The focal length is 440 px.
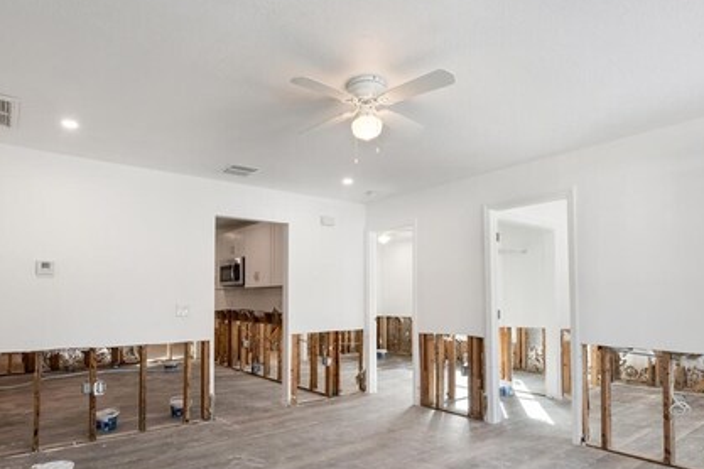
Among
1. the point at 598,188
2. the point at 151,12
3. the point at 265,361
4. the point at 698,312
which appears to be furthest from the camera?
the point at 265,361

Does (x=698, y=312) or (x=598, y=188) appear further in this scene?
(x=598, y=188)

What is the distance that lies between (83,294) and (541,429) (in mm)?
4676

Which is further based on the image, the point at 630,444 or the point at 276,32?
the point at 630,444

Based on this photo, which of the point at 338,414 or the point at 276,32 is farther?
the point at 338,414

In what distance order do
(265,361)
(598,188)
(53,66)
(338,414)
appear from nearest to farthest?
1. (53,66)
2. (598,188)
3. (338,414)
4. (265,361)

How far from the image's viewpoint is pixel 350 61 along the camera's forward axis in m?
2.57

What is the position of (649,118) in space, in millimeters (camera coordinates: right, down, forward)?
(2173, -824, 3545)

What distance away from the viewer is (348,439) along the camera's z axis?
3.95 metres

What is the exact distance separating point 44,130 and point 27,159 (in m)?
0.60

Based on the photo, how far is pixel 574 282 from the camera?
13.4 feet

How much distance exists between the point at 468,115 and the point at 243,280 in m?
5.37

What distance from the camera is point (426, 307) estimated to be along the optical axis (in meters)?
5.42

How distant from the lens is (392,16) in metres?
2.21

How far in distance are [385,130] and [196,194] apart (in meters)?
2.36

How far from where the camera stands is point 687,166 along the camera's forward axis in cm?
359

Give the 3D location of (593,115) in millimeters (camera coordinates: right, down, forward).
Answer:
(1728, -834, 3449)

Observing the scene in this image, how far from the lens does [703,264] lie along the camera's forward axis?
344 centimetres

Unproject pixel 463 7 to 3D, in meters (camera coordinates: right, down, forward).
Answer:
(0.49, -1.01, 2.18)

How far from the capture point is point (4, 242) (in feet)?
12.1

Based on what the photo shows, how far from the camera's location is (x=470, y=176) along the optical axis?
5.03 m

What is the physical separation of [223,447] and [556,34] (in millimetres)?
3802

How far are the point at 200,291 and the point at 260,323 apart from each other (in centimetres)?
274
